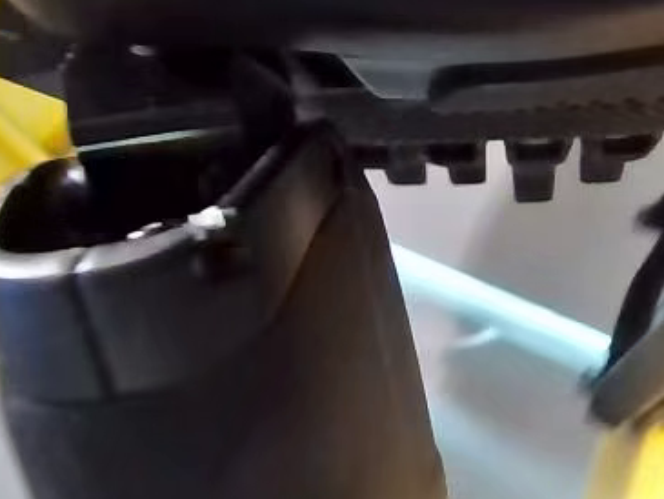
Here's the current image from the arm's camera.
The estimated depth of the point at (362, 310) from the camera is 0.065 meters.
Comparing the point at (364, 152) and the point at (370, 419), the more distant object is the point at (364, 152).
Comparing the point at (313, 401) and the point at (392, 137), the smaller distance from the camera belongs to the point at (313, 401).
